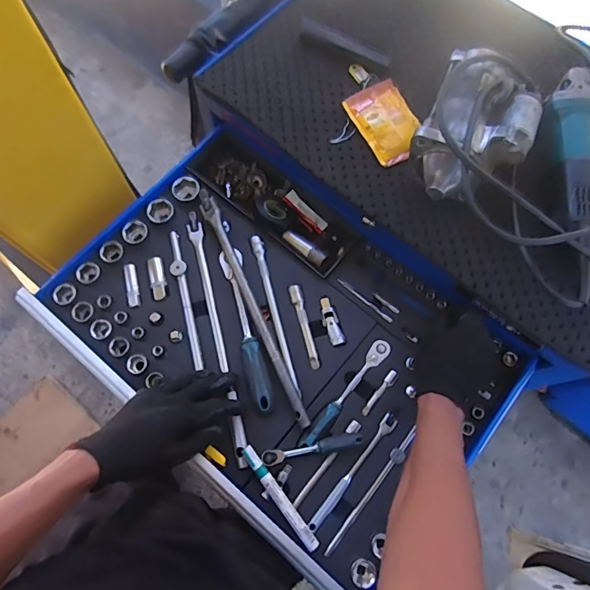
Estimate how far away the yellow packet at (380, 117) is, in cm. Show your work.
Endpoints: (363, 89), (408, 158)
True span ≈ 11.9 cm
Span in pixels = √((408 - 363)² + (158 - 89)²) = 82 px
Focal length ≈ 440 px
Distance = focal length × true span / span in pixels = 440 × 11.9 / 82 = 63.9 cm
